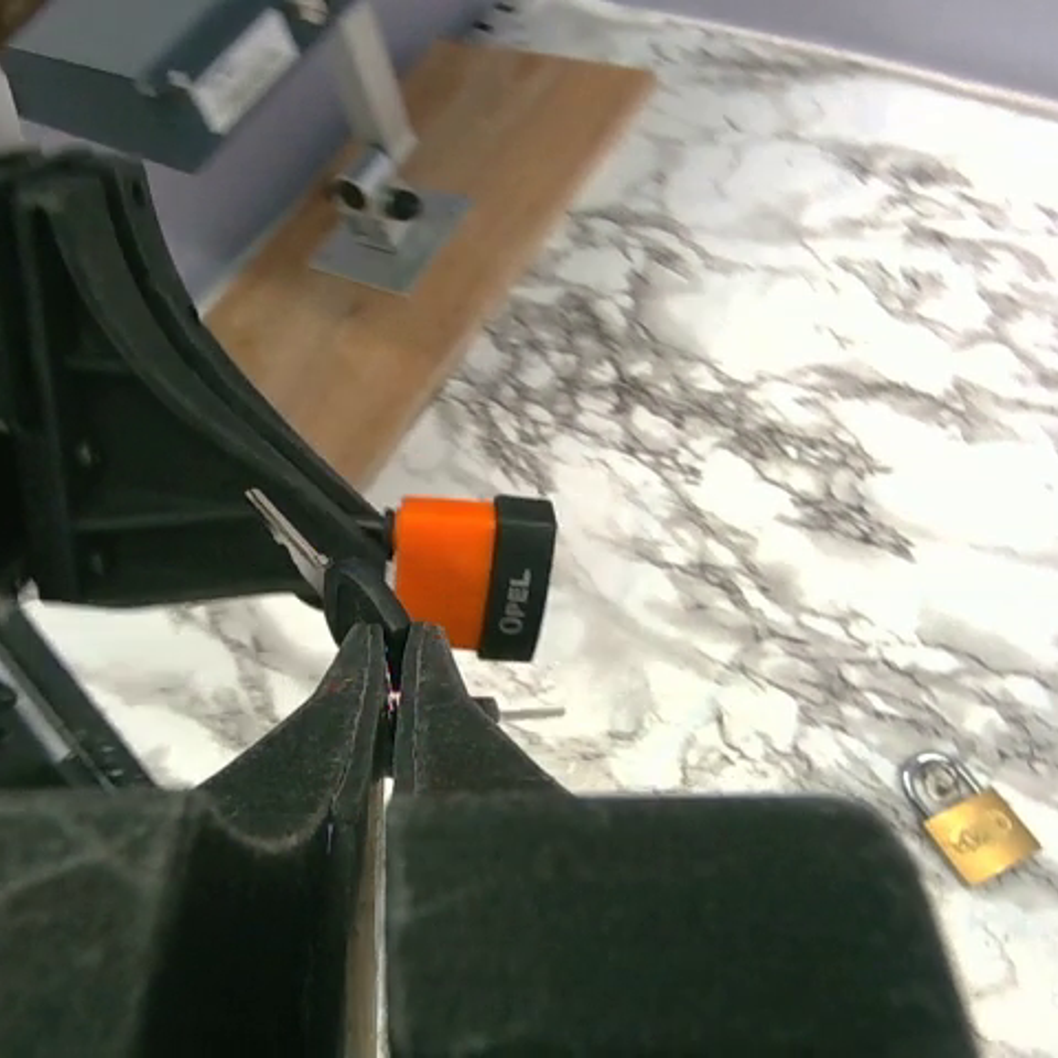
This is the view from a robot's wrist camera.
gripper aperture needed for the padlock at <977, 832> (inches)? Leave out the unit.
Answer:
1.4
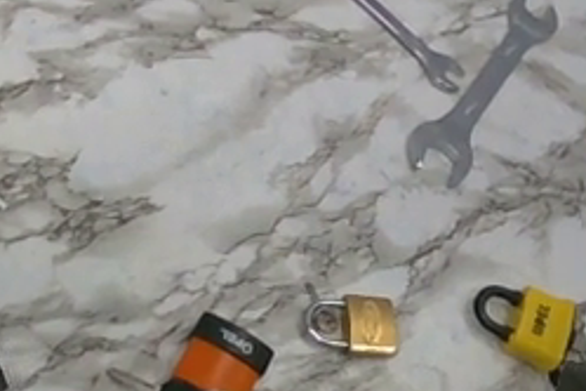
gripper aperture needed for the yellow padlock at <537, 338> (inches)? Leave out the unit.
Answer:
2.6
